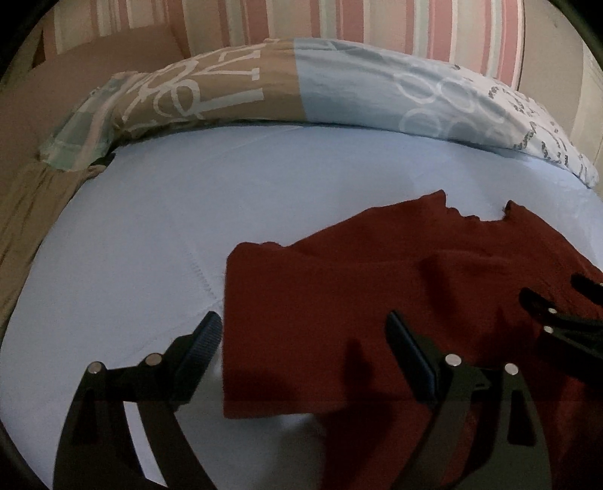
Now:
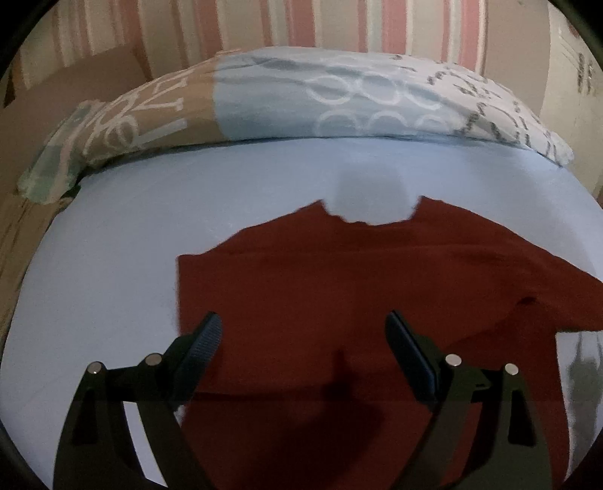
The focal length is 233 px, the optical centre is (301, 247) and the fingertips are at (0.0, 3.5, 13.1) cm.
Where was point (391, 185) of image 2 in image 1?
[478, 188]
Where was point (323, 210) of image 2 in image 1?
[444, 201]
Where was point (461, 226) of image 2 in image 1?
[542, 237]
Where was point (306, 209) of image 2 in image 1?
[430, 197]
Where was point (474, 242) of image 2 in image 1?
[553, 255]
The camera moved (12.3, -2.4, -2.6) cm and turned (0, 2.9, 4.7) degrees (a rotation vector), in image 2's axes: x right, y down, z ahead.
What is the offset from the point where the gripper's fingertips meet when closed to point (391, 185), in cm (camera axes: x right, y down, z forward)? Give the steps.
Same point in image 1: (478, 188)
Lens distortion: too large to triangulate
Estimated depth: about 31.4 cm
Right of the camera: about 13.2 cm
Down from the camera: about -9.1 cm
From the fingertips = (right, down, depth) - fingertips = (13.2, -9.1, 31.4) - (0.0, 3.5, 13.1) = (13.2, -12.6, 18.3) cm
Would the fingertips close on that exact spot? no
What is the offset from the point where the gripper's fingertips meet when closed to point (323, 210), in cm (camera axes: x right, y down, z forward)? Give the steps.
Same point in image 1: (444, 201)
Lens distortion: too large to triangulate
Estimated depth: about 26.6 cm
Right of the camera = (x - centre x) * depth / focal length = (323 - 301) * 26.6 / 233 = 2.5 cm
Down from the camera = (y - centre y) * depth / focal length = (210 - 247) * 26.6 / 233 = -4.2 cm
From the fingertips = (right, down, depth) - fingertips = (2.5, -4.2, 26.6) - (0.0, 3.5, 13.1) = (2.5, -7.7, 13.5) cm
Would the fingertips close on that exact spot? no
